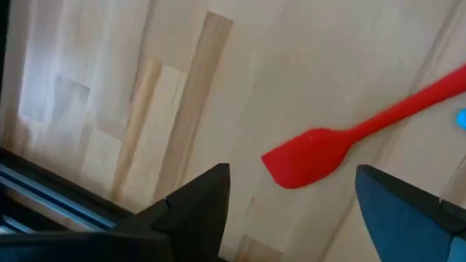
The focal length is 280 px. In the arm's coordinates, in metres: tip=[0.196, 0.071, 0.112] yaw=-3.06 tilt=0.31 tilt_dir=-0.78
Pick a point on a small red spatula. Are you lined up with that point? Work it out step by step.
Small red spatula: at (318, 158)
Going straight down, the gripper lands at: (310, 134)
Gap right in the image: about 0.006 m
Gap up in the image: about -0.019 m
Image right, in the arm's axes = (cos(yaw), sin(yaw)) = (cos(-3.06), sin(-3.06)) = (-0.997, -0.082)
Image up, in the arm's axes = (-sin(yaw), cos(yaw)) = (0.082, -0.997)
Move = gap right * image right + gap up * image up = 0.006 * (-0.997, -0.082) + (-0.019) * (0.082, -0.997) = (-0.008, 0.018) m
Target = tip + move = (0.196, 0.071) + (-0.008, 0.018) = (0.188, 0.089) m
Length of the move = sqrt((-0.008)^2 + 0.018^2) = 0.01970 m
Lined up (within 0.02 m)? 0.01970 < 0.02, so yes
